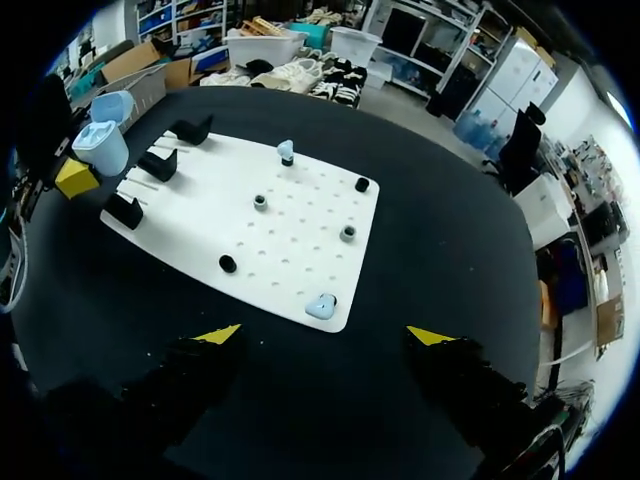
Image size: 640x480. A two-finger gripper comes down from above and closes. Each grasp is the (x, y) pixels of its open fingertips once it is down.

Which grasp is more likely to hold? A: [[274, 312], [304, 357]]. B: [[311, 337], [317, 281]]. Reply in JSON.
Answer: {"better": "B", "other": "misses"}

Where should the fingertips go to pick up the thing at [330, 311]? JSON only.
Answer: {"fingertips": [[300, 291], [334, 331]]}

